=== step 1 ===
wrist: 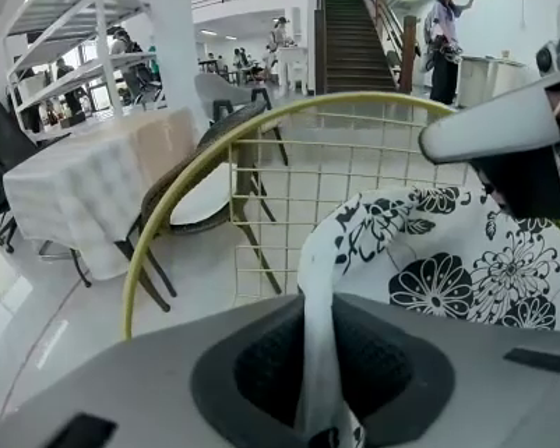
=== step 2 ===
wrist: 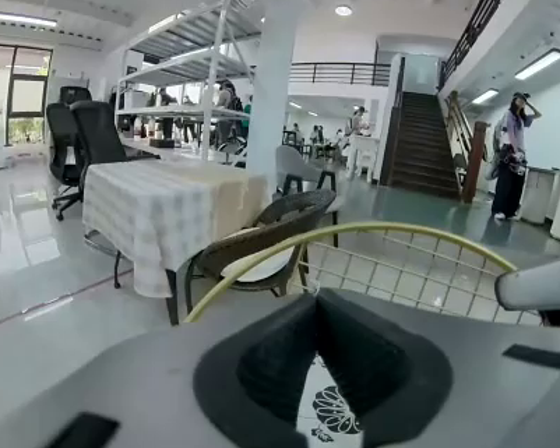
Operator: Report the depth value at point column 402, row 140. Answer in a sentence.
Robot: In camera coordinates, point column 402, row 140 has a depth of 360.6 cm.
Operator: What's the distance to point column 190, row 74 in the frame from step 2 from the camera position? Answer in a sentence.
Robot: Point column 190, row 74 in the frame from step 2 sits 173.5 cm from the camera.
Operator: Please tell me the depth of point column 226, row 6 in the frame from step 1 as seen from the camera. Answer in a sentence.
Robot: The camera sees point column 226, row 6 in the frame from step 1 at a depth of 432.0 cm.
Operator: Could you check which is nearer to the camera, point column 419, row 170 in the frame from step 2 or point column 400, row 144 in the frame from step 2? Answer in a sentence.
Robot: Weighing point column 419, row 170 in the frame from step 2 against point column 400, row 144 in the frame from step 2 for camera distance, the nearer is point column 419, row 170 in the frame from step 2.
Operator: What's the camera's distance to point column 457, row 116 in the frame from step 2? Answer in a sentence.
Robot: In camera coordinates, point column 457, row 116 in the frame from step 2 has a depth of 298.5 cm.
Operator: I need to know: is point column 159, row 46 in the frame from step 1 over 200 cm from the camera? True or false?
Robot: False.
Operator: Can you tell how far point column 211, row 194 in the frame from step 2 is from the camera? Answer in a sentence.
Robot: From the look of it, point column 211, row 194 in the frame from step 2 is 71.7 cm from the camera.
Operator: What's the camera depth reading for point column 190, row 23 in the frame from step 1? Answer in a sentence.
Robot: From the look of it, point column 190, row 23 in the frame from step 1 is 109.5 cm from the camera.
